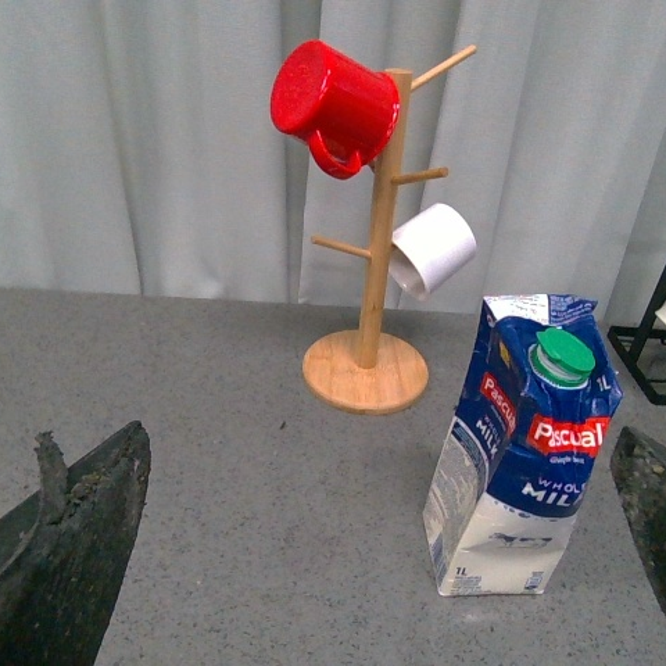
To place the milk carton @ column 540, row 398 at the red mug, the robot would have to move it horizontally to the left in the image.
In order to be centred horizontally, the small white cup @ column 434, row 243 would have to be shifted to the left.
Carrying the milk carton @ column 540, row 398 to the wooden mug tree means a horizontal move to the left in the frame.
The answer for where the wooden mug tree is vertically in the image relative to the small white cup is down.
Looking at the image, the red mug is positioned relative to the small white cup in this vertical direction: up.
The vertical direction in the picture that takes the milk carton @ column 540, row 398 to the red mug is up.
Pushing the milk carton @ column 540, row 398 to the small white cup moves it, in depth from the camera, farther
